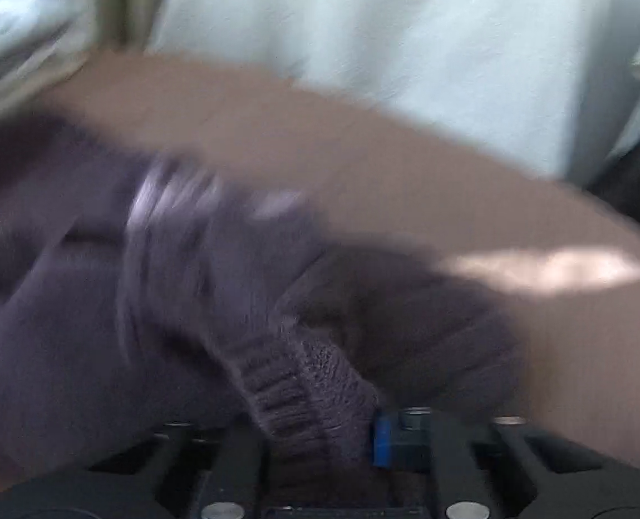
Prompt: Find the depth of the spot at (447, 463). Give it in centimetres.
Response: 6.6 centimetres

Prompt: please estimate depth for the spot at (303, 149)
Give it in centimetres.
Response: 45.2 centimetres

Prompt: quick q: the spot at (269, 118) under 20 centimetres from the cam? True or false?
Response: False

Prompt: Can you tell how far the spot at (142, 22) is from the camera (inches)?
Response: 31.6 inches

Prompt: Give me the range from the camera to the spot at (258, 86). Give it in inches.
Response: 22.2 inches

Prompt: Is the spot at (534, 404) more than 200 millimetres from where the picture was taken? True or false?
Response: True

